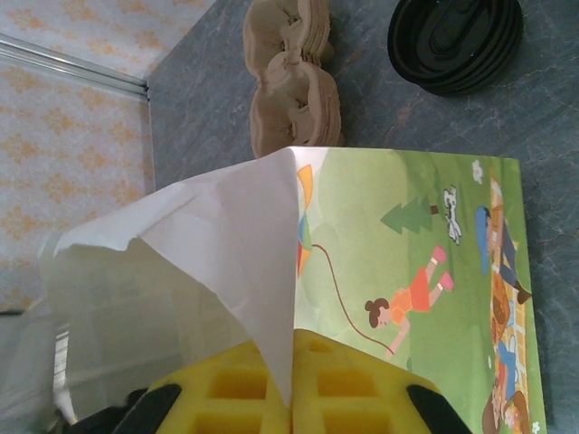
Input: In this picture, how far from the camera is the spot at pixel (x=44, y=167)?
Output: 67.1 cm
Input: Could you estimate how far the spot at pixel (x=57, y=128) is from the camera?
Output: 70.3 cm
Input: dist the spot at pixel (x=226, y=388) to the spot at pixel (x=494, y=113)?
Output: 31.4 cm
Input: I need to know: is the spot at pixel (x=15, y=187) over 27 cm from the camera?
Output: Yes
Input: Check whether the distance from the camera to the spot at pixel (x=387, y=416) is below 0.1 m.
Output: Yes
